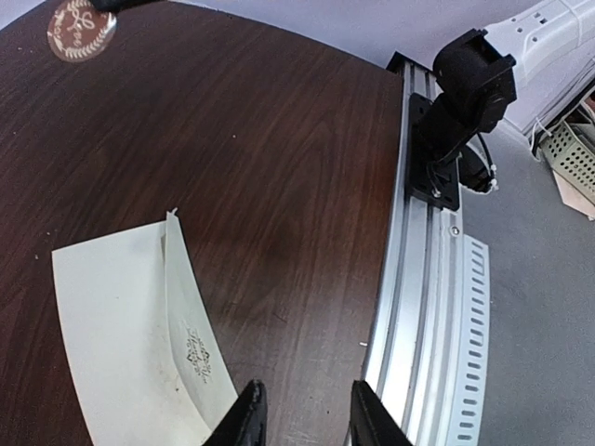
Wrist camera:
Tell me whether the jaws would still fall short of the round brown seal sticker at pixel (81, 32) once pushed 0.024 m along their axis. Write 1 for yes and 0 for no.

1

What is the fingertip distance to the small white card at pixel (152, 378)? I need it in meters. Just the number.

0.142

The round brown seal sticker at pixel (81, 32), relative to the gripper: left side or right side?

left

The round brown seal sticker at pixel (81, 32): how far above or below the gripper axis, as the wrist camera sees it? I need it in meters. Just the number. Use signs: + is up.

0.124

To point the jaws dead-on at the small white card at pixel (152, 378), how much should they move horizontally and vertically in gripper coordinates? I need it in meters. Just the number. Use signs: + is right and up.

[-0.105, -0.076]

